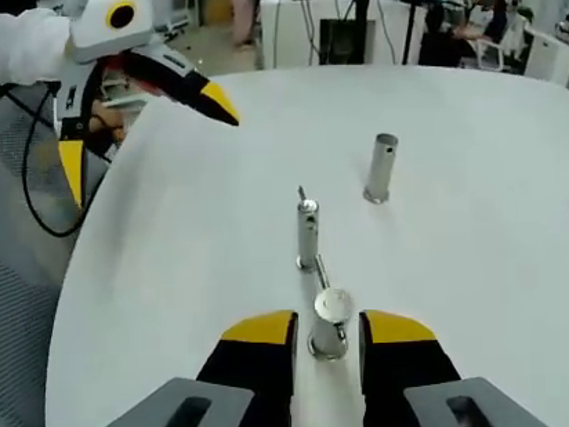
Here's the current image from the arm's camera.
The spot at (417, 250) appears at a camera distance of 0.23 metres.
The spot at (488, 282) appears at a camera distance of 0.20 metres.
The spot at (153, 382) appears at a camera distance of 0.17 metres.
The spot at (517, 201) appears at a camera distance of 0.25 metres.
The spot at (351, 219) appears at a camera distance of 0.26 metres.
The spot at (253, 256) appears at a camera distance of 0.24 metres.
